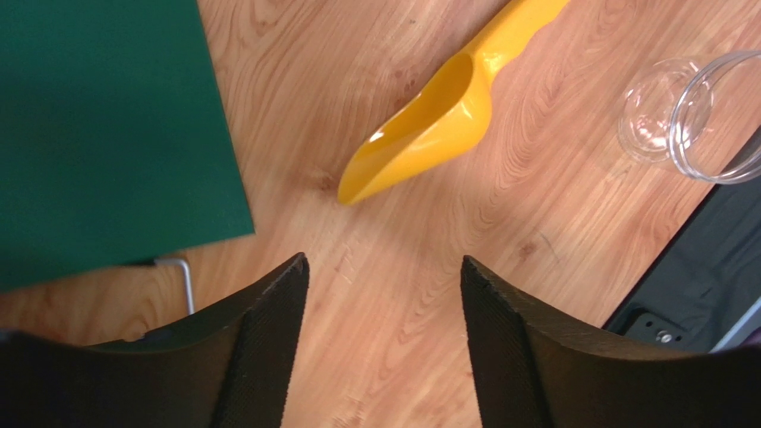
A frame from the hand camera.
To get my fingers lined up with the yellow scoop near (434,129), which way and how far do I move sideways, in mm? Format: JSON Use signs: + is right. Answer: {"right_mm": 27}
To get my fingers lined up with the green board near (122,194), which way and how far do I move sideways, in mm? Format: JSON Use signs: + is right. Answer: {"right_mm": -171}
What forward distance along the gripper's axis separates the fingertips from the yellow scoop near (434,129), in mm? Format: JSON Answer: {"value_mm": 96}
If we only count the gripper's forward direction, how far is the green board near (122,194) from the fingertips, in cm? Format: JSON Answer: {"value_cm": 8.8}
